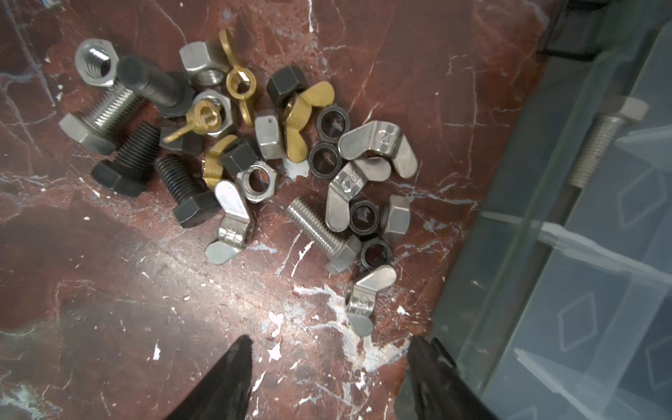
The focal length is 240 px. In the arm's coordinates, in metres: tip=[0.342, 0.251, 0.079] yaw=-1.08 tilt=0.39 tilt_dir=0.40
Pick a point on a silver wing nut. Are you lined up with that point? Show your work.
Silver wing nut: pixel (363, 298)
Spot straight below the gripper: (327, 280)
Gap right in the image ≈ 0.022 m
Gap up in the image ≈ -0.005 m
Image right, in the arm's axes = (cos(yaw), sin(yaw)) = (cos(-1.08), sin(-1.08)) = (0.471, -0.882)
Image up, in the arm's axes = (-sin(yaw), cos(yaw)) = (0.882, 0.471)
Move = gap right * image right + gap up * image up = 0.022 * (0.471, -0.882) + (-0.005) * (0.882, 0.471) = (0.006, -0.022) m
New position = tip + move = (0.342, 0.251) + (0.006, -0.022) = (0.348, 0.229) m
Distance to move = sqrt(0.006^2 + (-0.022)^2) = 0.023 m
Lined up (within 0.02 m)? 0.023 >= 0.02, so no
